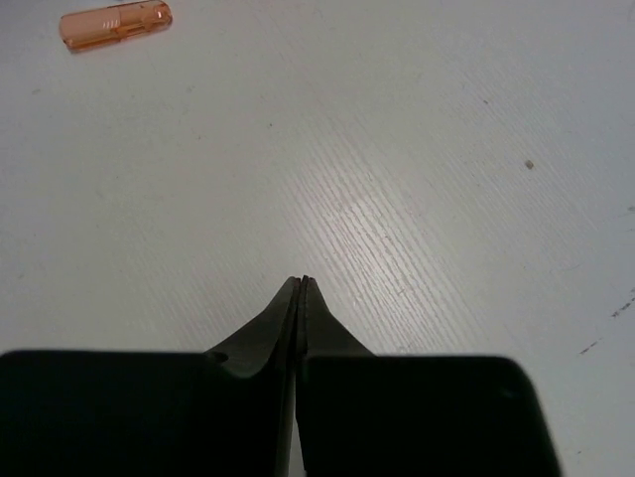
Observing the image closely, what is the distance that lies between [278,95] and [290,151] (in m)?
0.046

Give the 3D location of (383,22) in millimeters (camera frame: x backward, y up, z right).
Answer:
(-298, 171, 51)

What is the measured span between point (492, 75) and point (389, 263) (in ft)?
0.533

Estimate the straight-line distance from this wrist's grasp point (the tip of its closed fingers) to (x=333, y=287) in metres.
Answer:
0.113

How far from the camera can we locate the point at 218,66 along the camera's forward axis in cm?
29.7

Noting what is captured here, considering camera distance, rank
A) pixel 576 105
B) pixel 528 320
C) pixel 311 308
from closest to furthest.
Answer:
pixel 311 308 → pixel 528 320 → pixel 576 105

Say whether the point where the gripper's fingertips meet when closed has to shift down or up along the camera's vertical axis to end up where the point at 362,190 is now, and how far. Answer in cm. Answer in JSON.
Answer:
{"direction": "up", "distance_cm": 5.4}

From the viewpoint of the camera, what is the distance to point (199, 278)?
265mm

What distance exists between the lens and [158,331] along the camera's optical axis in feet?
0.852

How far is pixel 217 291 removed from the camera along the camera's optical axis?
26.3cm

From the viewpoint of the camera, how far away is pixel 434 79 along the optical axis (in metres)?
0.287

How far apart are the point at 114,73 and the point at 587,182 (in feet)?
1.178

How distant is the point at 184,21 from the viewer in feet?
1.004

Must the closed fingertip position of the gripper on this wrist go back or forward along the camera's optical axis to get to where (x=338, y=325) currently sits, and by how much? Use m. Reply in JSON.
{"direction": "back", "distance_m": 0.051}

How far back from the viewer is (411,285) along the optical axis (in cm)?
25.9

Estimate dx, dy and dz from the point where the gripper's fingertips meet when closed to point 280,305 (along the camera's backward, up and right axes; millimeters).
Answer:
(37, -1, -5)

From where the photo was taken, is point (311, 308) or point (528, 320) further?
point (528, 320)

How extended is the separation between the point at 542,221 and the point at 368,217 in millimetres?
118

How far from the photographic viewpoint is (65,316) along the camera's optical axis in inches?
10.40

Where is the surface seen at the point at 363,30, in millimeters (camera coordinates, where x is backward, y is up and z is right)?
(-297, 165, 35)

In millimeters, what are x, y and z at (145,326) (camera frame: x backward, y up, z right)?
(-261, -55, -116)

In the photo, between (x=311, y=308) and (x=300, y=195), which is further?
(x=300, y=195)

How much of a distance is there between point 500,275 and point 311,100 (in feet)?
0.597

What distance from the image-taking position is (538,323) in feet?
0.823

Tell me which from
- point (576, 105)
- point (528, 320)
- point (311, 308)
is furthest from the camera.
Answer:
point (576, 105)

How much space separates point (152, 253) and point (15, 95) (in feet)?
0.572

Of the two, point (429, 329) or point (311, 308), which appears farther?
point (429, 329)
